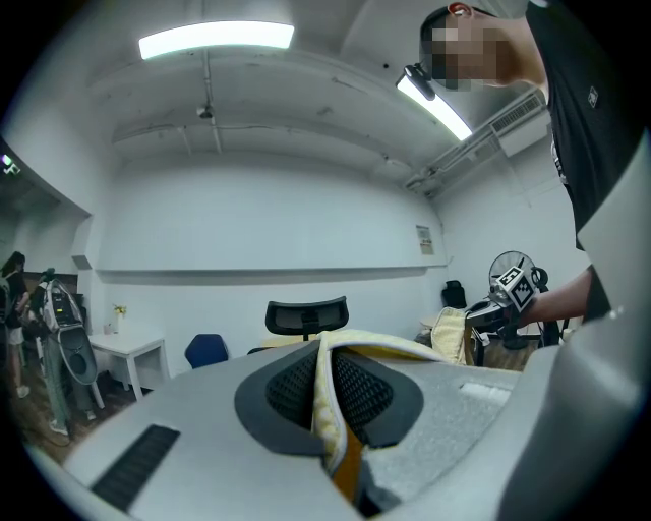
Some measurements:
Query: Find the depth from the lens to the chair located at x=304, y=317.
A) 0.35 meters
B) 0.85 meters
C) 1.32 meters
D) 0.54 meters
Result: D
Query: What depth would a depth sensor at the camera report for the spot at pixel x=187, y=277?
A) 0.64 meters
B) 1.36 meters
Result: B
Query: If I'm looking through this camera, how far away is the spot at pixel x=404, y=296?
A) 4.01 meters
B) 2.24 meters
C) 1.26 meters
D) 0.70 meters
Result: B
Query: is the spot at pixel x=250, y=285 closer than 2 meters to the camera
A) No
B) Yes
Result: B
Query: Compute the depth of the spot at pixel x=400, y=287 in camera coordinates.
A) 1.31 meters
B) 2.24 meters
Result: B
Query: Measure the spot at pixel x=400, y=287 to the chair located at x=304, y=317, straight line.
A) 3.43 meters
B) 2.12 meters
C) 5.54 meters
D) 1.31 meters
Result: B
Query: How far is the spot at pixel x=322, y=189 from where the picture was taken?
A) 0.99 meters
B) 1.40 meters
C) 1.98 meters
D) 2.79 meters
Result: C
